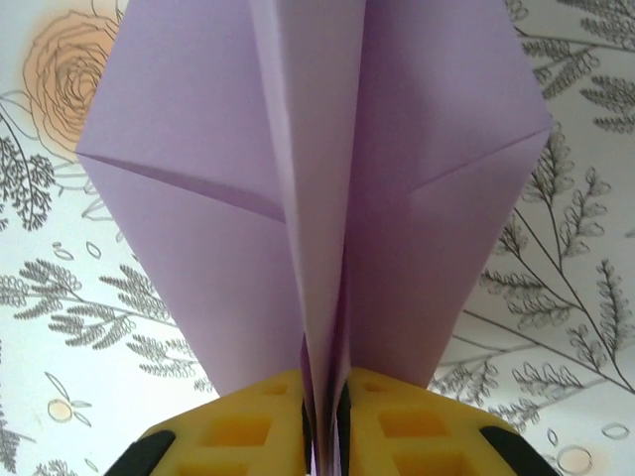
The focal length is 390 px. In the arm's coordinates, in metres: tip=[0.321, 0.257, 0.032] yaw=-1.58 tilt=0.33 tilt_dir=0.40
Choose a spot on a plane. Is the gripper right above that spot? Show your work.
Plane: pixel (317, 178)
Where the gripper would land: (325, 385)
Offset right in the image: about 0.003 m
Offset up in the image: about 0.049 m
Image right, in the arm's axes = (cos(yaw), sin(yaw)) = (cos(-1.58), sin(-1.58)) = (-0.009, -1.000)
Image up, in the arm's axes = (-sin(yaw), cos(yaw)) = (1.000, -0.009)
Move = offset right * image right + offset up * image up = 0.003 * (-0.009, -1.000) + 0.049 * (1.000, -0.009) = (0.049, -0.003) m
New position = tip + move = (0.321, 0.257) + (0.049, -0.003) = (0.370, 0.254) m
Length of the move = sqrt(0.049^2 + (-0.003)^2) = 0.049 m
Lined up (within 0.02 m)? 0.049 >= 0.02, so no
